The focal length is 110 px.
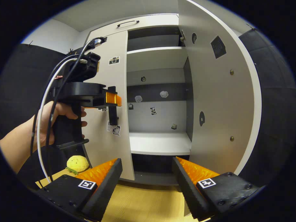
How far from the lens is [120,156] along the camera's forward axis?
0.360 metres

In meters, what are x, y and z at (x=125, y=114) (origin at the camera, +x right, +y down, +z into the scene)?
(-0.074, 0.014, 0.336)

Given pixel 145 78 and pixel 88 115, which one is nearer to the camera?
pixel 88 115

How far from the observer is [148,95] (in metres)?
0.610

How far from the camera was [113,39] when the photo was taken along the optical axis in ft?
1.059

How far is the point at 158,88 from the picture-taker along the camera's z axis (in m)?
0.594

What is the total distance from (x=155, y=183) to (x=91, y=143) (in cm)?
34.6

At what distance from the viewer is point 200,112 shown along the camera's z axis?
24.5cm

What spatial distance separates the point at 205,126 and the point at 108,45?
479mm

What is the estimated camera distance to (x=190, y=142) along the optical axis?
0.410 m

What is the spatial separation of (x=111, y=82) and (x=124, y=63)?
0.287ft

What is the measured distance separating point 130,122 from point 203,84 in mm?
525

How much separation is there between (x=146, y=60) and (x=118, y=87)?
246 millimetres

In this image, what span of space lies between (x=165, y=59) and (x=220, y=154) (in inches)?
19.21

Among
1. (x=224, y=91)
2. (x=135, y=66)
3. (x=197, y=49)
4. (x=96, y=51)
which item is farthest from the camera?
(x=135, y=66)

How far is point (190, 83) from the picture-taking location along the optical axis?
427mm

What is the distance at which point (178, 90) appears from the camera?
0.570m

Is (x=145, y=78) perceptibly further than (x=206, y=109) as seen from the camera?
Yes

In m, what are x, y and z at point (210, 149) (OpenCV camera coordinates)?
(0.128, 0.088, 0.170)

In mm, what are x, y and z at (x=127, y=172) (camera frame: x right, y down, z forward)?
(-88, 304, 369)

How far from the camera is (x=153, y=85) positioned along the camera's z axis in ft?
1.964

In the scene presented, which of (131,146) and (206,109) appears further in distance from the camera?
(131,146)

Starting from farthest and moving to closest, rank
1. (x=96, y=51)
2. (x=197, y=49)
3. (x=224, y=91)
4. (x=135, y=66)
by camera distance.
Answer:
(x=135, y=66) → (x=96, y=51) → (x=197, y=49) → (x=224, y=91)
